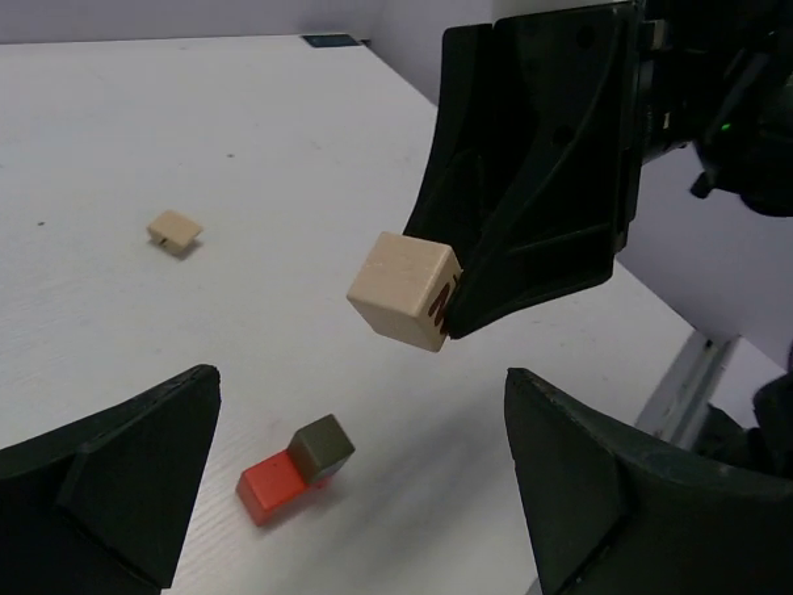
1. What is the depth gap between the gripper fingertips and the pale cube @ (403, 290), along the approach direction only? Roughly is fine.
0.04 m
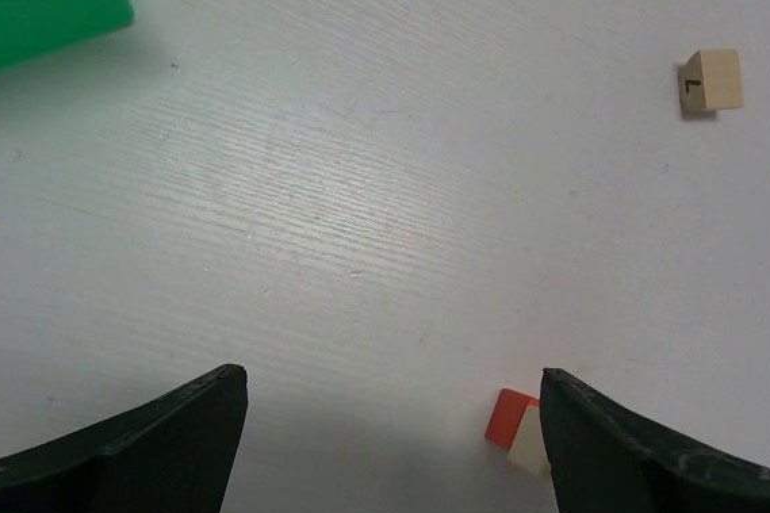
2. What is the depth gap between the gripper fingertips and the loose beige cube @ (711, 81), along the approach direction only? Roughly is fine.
0.22 m
